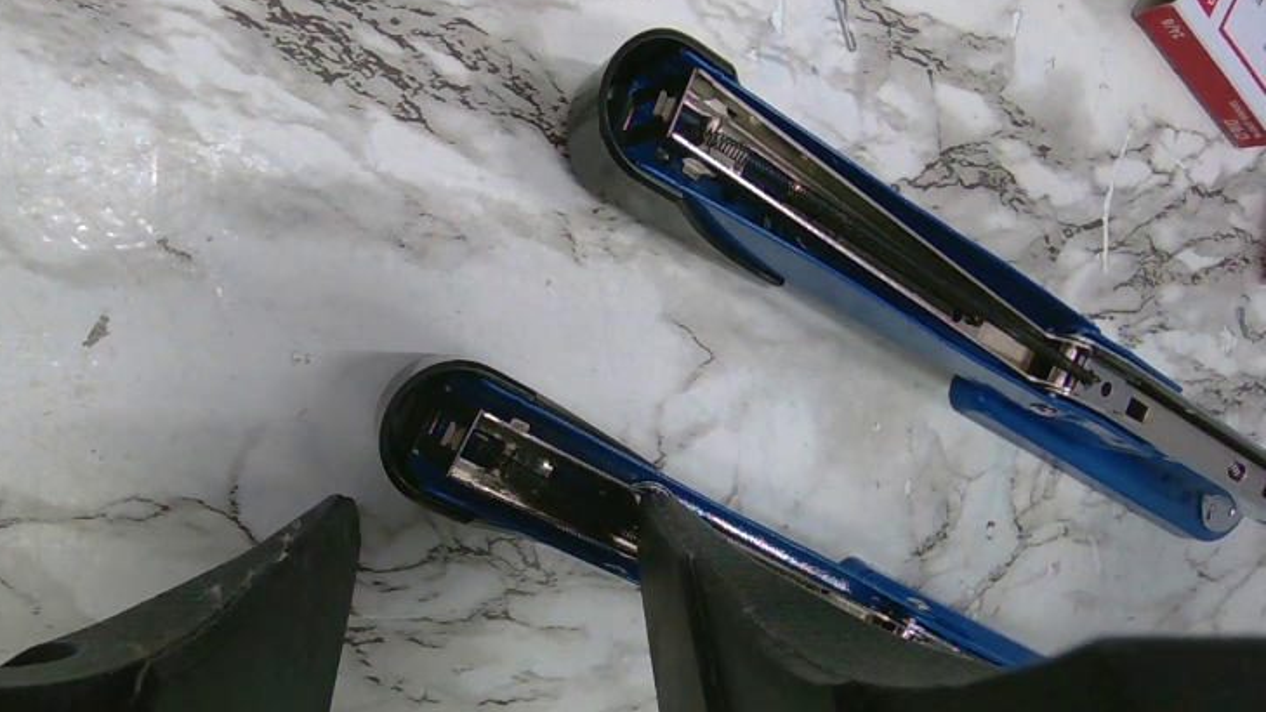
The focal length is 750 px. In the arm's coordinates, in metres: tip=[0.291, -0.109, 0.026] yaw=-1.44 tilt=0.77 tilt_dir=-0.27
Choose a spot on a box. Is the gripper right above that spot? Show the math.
Box: at (1202, 25)
Spot straight below the gripper: (498, 510)
Error right in the image ~ 0.203 m
Error up in the image ~ 0.115 m
Image right, in the arm's axes = (cos(yaw), sin(yaw)) = (cos(-1.44), sin(-1.44)) = (0.130, -0.991)
Image up, in the arm's axes = (-sin(yaw), cos(yaw)) = (0.991, 0.130)
Move = error right * image right + error up * image up = 0.203 * (0.130, -0.991) + 0.115 * (0.991, 0.130) = (0.140, -0.186) m
Goal = tip + move = (0.291, -0.109) + (0.140, -0.186) = (0.431, -0.295) m
Distance to move = sqrt(0.140**2 + (-0.186)**2) = 0.233 m
Lined up (within 0.02 m)? 0.233 >= 0.02, so no
